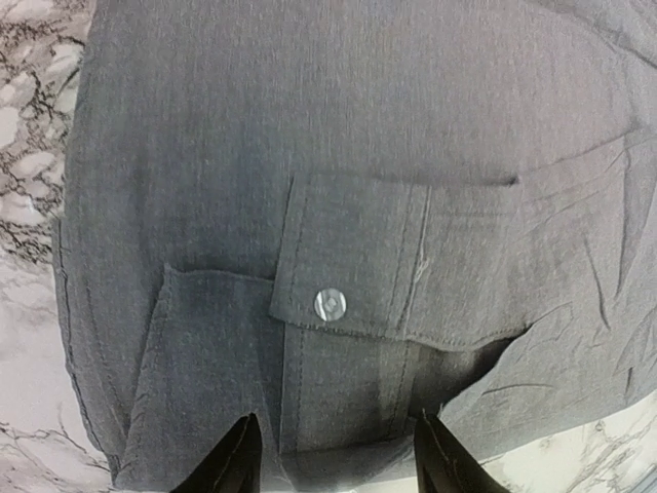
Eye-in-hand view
measured depth of the cuff at (411, 267):
13.7 cm
lens-to-point at (290, 443) distance:
13.1 cm
direct distance the cuff at (411, 267)–the point at (141, 339):
11.1 cm
the point at (141, 339) camera distance:
11.8 cm
